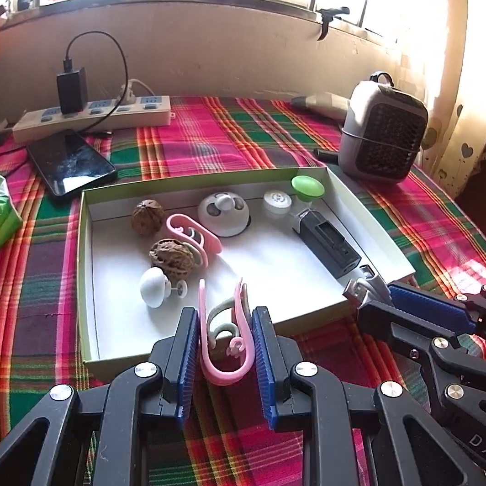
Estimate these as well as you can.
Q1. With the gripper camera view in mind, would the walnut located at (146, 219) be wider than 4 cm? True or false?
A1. False

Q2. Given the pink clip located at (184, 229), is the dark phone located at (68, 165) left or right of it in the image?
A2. Left

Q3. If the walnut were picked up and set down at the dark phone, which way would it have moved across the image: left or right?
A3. Left

